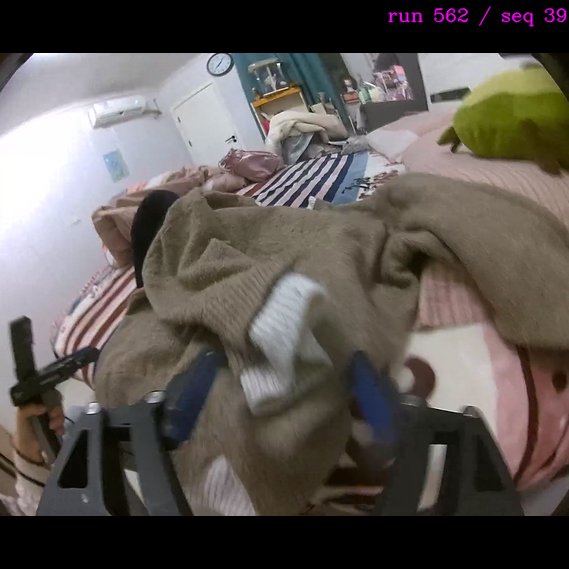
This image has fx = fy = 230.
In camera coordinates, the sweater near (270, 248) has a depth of 317 mm.
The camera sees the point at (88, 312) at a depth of 579 mm.
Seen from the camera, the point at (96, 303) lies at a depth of 610 mm.
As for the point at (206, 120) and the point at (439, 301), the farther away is the point at (206, 120).
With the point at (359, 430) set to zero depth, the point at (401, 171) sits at 418 mm.
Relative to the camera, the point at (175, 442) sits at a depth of 57 mm.
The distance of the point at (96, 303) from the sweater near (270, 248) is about 713 mm.
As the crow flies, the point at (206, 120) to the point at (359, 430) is 3833 mm.
